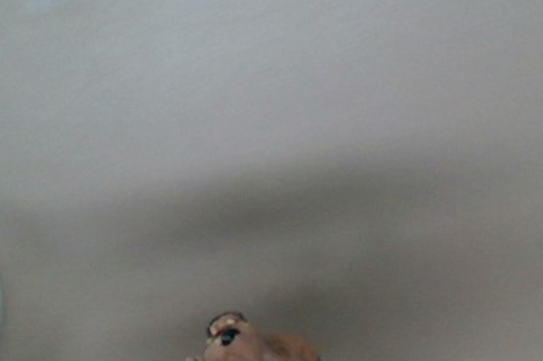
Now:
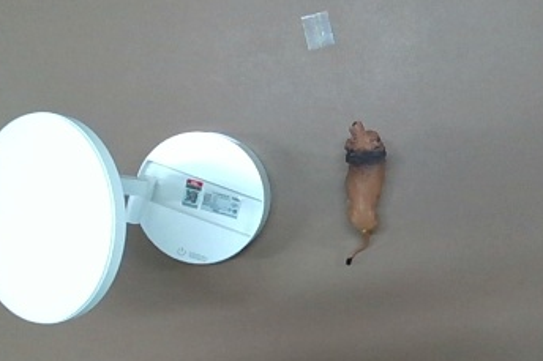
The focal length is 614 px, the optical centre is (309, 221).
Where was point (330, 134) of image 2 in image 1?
[87, 173]
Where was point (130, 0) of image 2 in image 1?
out of view
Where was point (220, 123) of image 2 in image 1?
out of view
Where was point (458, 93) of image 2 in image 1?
[316, 82]
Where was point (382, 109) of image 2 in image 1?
[182, 119]
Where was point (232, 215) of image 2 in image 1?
out of view
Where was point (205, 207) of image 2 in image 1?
out of view
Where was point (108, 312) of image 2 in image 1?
out of view
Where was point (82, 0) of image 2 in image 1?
out of view
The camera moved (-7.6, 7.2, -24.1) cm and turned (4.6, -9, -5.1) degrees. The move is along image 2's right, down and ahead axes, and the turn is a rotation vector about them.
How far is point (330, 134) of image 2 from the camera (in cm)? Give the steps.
Match in image 1: (87, 173)
Lens distortion: small
Without the rotation = (87, 173) rotated by (-4.6, 9, 5.1) degrees = (194, 209)
Parallax in x = 194 - 330 = -136 px
Pixels from centre = 194 - 309 = -115 px
Depth = (focal length * move right - pixels from centre * move ahead) / parallax = (614 * (-7.6) - (-115) * (-24.1)) / (-136) = (-4666.4 - 2771.5) / (-136) = -7437.9 / (-136) = 54.7 cm
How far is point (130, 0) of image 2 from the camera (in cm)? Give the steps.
Match in image 1: out of view, so can't triangulate
Depth by eye: about 55.6 cm
